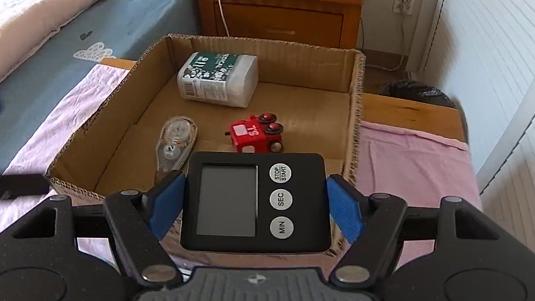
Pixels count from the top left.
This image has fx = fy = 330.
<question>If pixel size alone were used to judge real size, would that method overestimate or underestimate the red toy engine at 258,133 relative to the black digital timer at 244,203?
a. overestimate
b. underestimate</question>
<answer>b</answer>
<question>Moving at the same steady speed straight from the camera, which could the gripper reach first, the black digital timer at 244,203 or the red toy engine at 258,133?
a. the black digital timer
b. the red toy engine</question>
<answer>a</answer>
